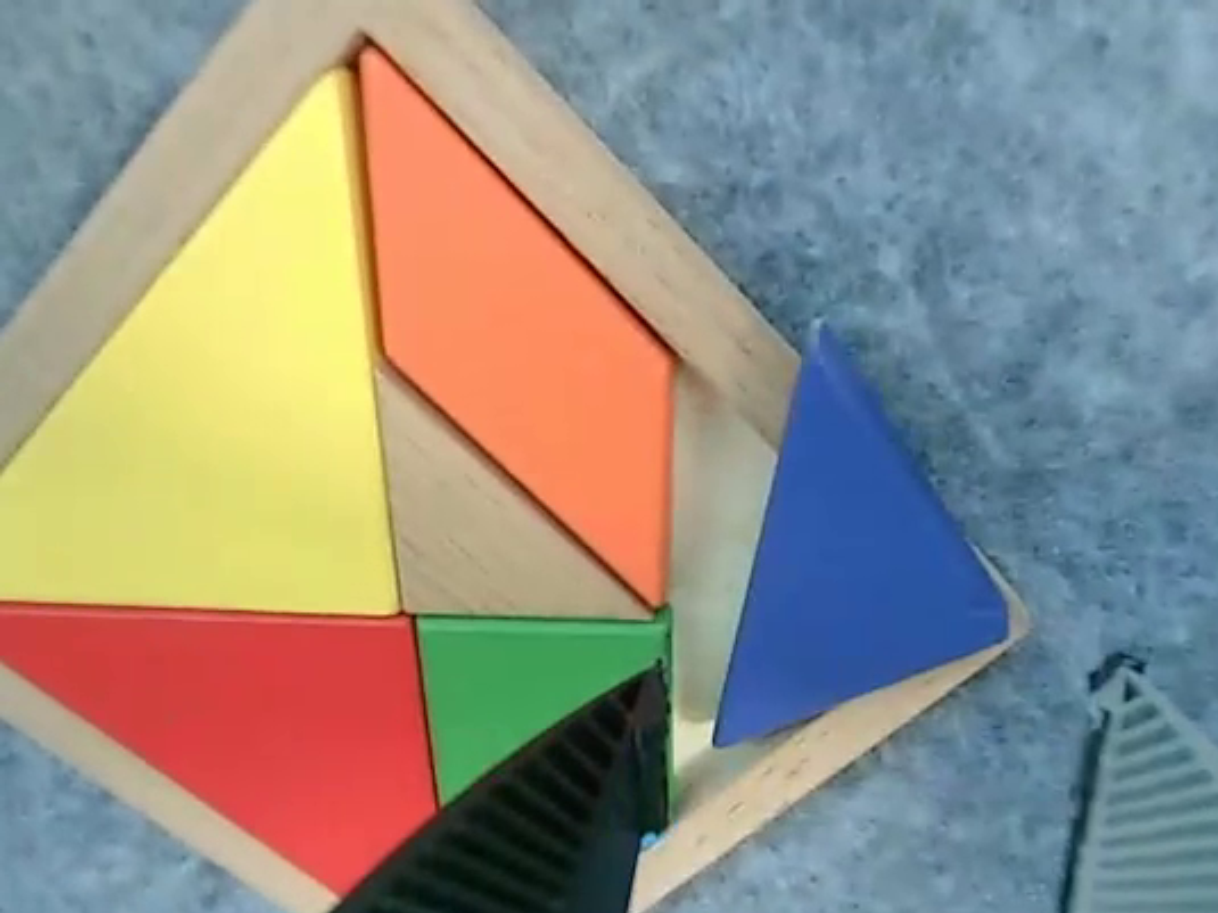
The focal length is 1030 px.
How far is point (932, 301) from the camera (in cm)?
12.8
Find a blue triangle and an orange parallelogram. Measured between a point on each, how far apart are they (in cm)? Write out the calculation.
Blue triangle: at (843, 549), depth ≈ 12.5 cm
Orange parallelogram: at (513, 331), depth ≈ 12.4 cm
Offset in the image plane ≈ 4.8 cm
Depth offset = 12.5 - 12.4 = 0.1 cm
Total distance = √(offset in the image plane² + depth offset²) = √(4.8² + 0.1²) = 4.8 cm
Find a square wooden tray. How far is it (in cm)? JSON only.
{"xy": [171, 217], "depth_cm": 12.0}
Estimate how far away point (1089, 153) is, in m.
0.120
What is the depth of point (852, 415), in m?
0.117
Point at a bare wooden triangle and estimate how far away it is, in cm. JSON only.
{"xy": [490, 536], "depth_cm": 13.5}
